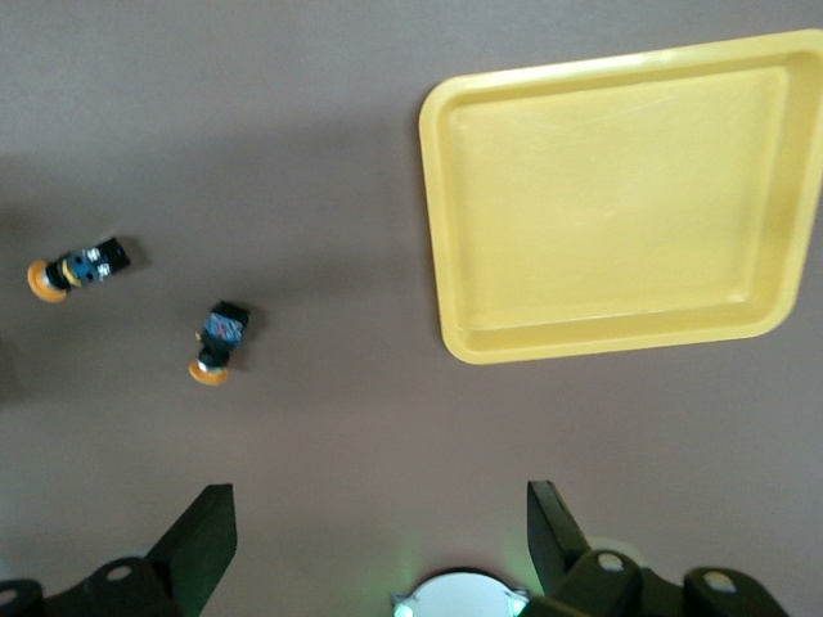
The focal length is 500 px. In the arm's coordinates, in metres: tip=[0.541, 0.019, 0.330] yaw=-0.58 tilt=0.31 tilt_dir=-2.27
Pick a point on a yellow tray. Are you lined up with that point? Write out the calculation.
Yellow tray: pixel (605, 207)
Spot straight below the gripper: (412, 226)
Gap right in the picture ≈ 0.178 m
Gap up in the picture ≈ 0.018 m
Picture right, in the arm's axes = (cos(yaw), sin(yaw)) = (cos(-0.58), sin(-0.58)) = (0.836, -0.548)
Picture up, in the arm's axes = (-sin(yaw), cos(yaw)) = (0.548, 0.836)
Move = gap right × picture right + gap up × picture up = 0.178 × (0.836, -0.548) + 0.018 × (0.548, 0.836) = (0.159, -0.082) m
Goal = tip + move = (0.541, 0.019) + (0.159, -0.082) = (0.700, -0.063) m
Length of the move = √(0.159² + (-0.082)²) = 0.179 m
Lined up (within 0.02 m)? 0.179 ≥ 0.02, so no
